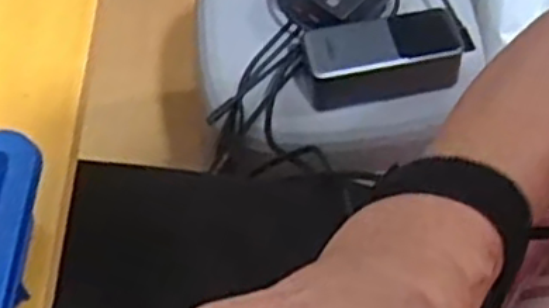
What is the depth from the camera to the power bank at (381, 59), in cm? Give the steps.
Edge pixels: (296, 75), (465, 44)
Real size across the view ≈ 14.6 cm
Size in pixels = √((465 - 296)² + (75 - 44)²) = 172 px
Focal length ≈ 840 px
Depth = focal length × real size / size in pixels = 840 × 14.6 / 172 = 71.3 cm
